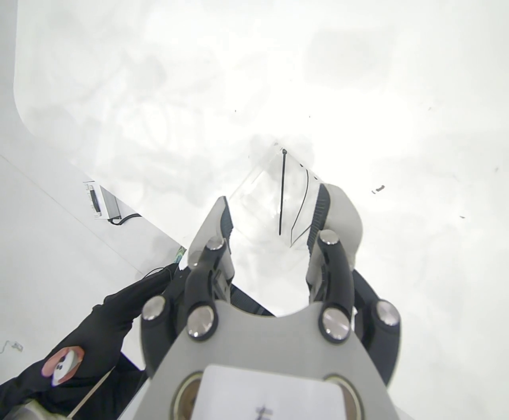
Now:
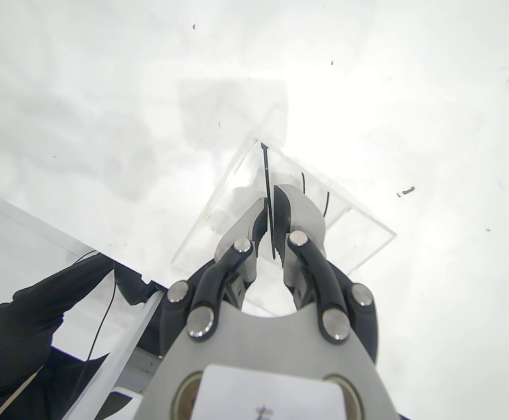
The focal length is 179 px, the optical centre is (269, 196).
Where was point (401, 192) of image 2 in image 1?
[375, 190]
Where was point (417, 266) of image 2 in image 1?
[408, 252]
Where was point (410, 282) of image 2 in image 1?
[407, 269]
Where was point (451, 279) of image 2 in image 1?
[446, 266]
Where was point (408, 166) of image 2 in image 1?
[375, 171]
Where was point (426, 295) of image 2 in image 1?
[427, 283]
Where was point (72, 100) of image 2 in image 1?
[176, 153]
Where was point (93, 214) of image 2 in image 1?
[178, 216]
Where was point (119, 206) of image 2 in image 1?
[192, 210]
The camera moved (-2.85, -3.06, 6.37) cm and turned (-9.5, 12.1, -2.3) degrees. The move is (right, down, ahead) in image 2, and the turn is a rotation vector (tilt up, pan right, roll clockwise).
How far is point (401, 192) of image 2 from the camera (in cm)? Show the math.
In image 1: (375, 190)
Lens distortion: small
Without the rotation = (375, 190) rotated by (9.5, -12.1, 2.3) degrees = (331, 165)
Disparity in x = 331 - 401 = -70 px
Pixels from centre = 331 - 269 = 62 px
Depth = (focal length * move right - pixels from centre * move ahead) / disparity = (179 * (-2.85) - 62 * 6.37) / (-70) = (-510.15 - 394.94) / (-70) = -905.09 / (-70) = 12.9 cm
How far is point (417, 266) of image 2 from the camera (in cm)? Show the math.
In image 1: (408, 252)
Lens distortion: small
Without the rotation = (408, 252) rotated by (9.5, -12.1, 2.3) degrees = (350, 220)
Disparity in x = 350 - 417 = -67 px
Pixels from centre = 350 - 269 = 81 px
Depth = (focal length * move right - pixels from centre * move ahead) / disparity = (179 * (-2.85) - 81 * 6.37) / (-67) = (-510.15 - 515.97) / (-67) = -1026.12 / (-67) = 15.3 cm
